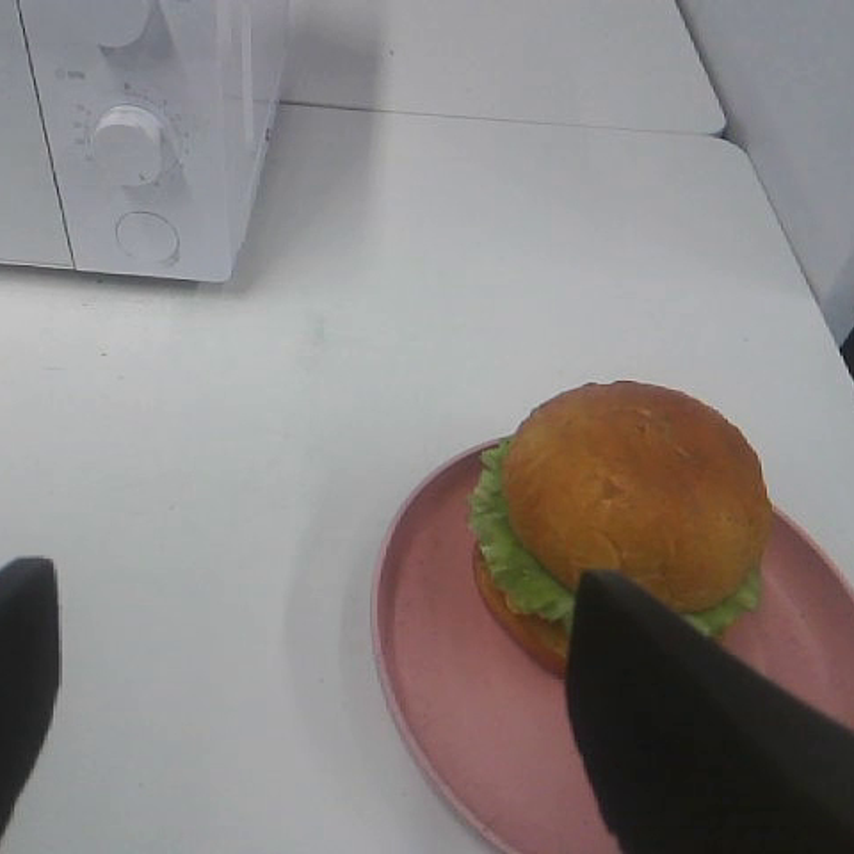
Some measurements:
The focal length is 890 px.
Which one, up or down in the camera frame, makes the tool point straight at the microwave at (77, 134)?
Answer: up
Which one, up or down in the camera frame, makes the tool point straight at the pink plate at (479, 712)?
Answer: down
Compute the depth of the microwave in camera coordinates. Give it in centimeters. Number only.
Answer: 44.9
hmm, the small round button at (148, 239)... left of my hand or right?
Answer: left
